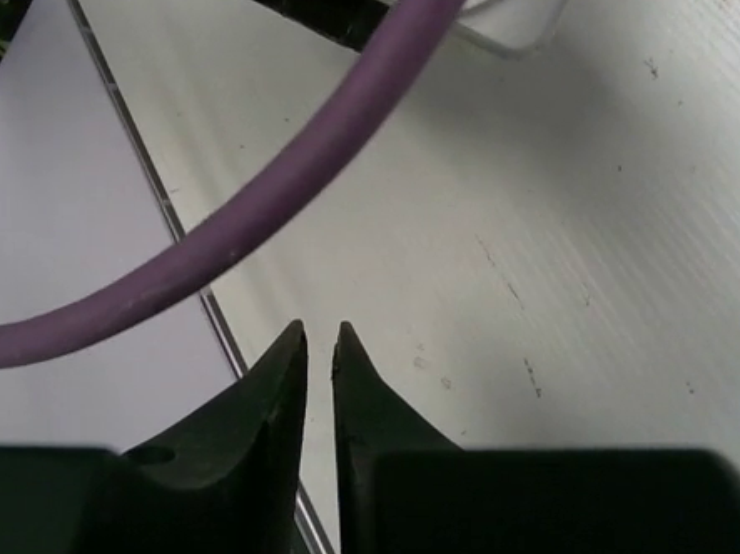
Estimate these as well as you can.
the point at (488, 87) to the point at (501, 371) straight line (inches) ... 5
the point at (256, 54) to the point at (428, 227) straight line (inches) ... 6
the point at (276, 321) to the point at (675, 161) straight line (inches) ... 8
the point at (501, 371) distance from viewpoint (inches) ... 11
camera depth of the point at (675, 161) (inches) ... 9
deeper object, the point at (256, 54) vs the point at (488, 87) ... point at (256, 54)
